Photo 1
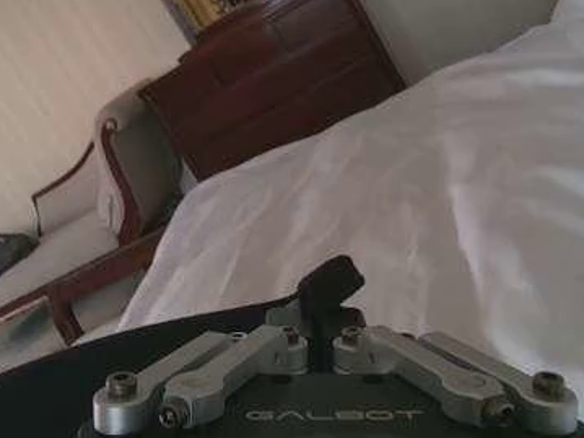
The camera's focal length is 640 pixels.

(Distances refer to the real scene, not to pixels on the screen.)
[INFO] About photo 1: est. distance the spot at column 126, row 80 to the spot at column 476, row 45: 1.93m
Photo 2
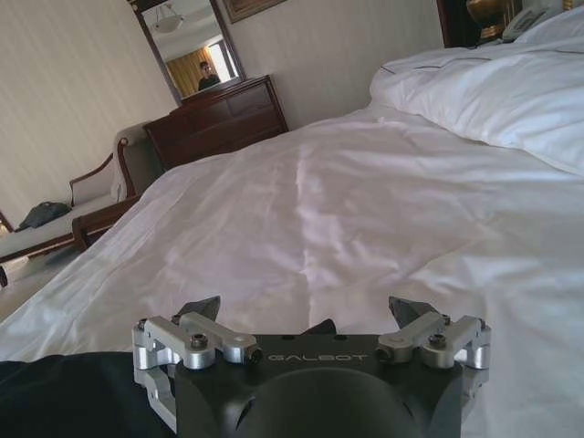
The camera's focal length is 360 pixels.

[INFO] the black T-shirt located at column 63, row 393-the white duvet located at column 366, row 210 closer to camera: the black T-shirt
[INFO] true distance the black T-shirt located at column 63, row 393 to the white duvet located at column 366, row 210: 0.49m
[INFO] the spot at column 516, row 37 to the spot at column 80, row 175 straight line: 3.81m
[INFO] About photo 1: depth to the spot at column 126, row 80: 3.57m
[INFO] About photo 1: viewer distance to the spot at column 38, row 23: 3.48m
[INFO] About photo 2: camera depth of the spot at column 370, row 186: 0.67m
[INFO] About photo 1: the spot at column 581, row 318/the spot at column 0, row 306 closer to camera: the spot at column 581, row 318
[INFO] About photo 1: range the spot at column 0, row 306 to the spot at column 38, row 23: 1.57m
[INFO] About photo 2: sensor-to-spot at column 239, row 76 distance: 3.23m
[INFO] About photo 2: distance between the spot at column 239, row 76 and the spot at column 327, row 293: 3.16m
